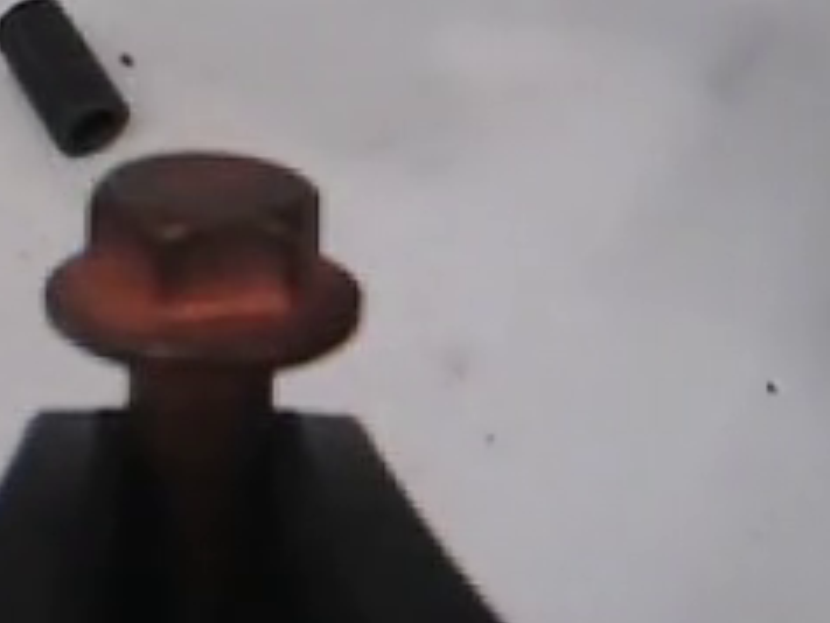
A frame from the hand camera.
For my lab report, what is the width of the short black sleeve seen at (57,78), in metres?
0.018
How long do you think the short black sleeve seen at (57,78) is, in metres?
0.035
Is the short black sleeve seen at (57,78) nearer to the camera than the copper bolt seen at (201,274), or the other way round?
copper bolt
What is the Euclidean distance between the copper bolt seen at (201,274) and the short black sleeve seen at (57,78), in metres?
0.259
